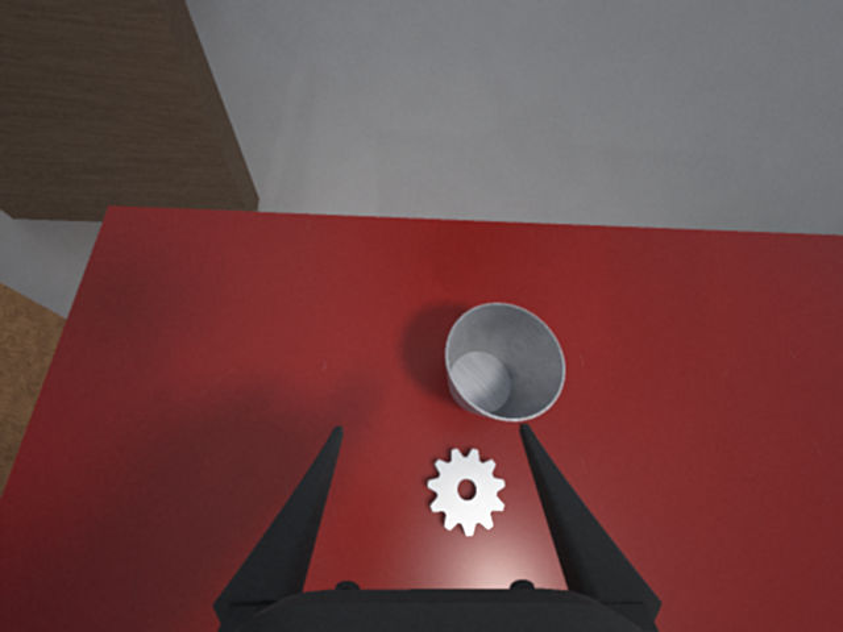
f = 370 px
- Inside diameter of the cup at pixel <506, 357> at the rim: 3.0in
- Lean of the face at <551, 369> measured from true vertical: 12°
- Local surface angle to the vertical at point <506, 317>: 12°
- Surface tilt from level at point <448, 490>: 0°
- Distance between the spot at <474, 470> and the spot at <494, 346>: 3.6in
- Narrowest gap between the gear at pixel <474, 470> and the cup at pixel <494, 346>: 0.9in
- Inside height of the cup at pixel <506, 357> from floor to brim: 2.3in
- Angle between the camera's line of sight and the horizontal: 64°
